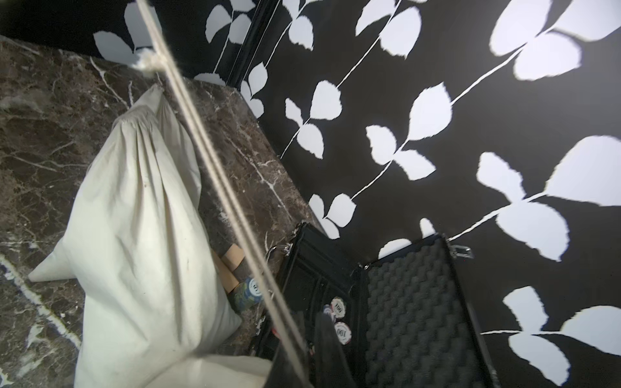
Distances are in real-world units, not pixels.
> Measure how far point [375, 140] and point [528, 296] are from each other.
40.4 cm
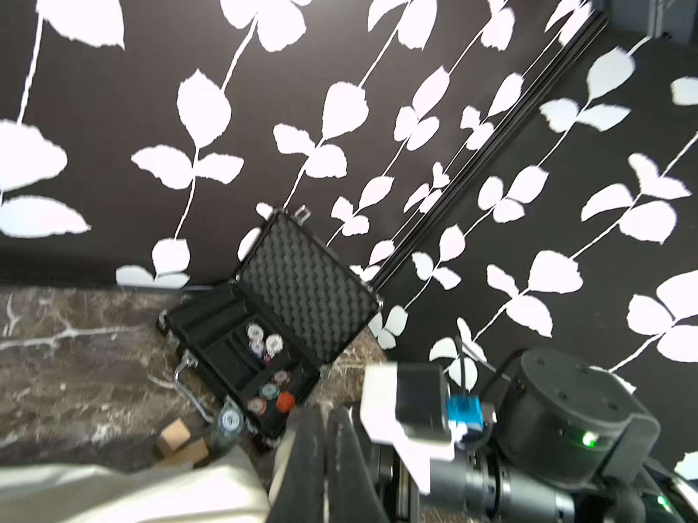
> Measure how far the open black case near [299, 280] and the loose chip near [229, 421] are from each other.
29.8 cm
